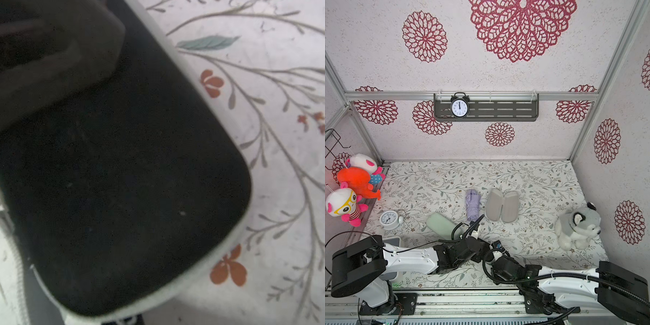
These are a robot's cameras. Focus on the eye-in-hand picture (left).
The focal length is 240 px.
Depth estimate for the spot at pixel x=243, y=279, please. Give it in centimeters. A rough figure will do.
10 centimeters
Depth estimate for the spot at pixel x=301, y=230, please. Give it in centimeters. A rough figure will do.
10 centimeters
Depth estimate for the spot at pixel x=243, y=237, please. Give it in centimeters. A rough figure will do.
10 centimeters
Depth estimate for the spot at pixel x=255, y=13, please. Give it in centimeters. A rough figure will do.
13 centimeters
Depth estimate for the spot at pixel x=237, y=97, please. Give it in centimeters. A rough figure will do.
12 centimeters
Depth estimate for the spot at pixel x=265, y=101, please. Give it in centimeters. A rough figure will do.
12 centimeters
